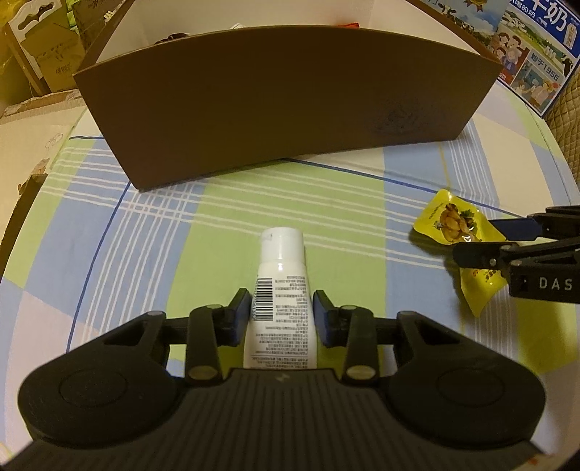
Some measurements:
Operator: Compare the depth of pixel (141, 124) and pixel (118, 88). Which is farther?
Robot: Pixel (141, 124).
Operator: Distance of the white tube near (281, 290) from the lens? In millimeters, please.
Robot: 133mm.
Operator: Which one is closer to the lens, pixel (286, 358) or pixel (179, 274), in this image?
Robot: Pixel (286, 358).
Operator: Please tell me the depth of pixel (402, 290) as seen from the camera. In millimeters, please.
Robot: 183mm.
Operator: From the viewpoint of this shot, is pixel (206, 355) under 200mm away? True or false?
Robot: True.
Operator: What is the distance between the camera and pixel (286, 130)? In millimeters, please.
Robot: 193mm.
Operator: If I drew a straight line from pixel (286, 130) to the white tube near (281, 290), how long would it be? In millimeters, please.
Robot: 120mm.
